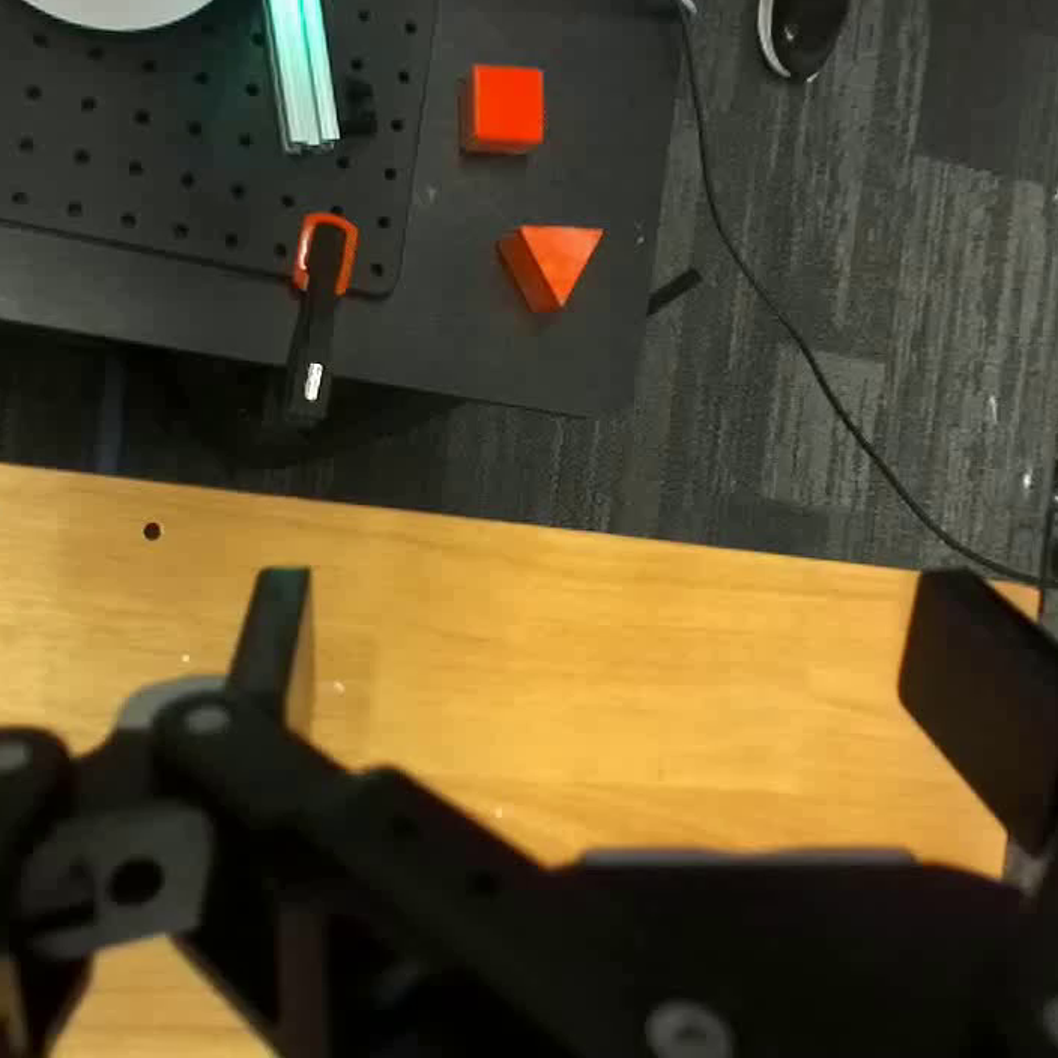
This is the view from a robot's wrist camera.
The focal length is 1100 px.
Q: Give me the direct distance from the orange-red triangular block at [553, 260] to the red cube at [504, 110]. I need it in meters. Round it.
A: Roughly 0.08 m
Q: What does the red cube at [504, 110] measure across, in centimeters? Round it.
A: Roughly 4 cm
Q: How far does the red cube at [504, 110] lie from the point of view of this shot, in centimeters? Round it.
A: Roughly 57 cm
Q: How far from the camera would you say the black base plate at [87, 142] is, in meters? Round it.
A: Roughly 0.53 m
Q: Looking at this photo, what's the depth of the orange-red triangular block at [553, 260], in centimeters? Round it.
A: Roughly 57 cm
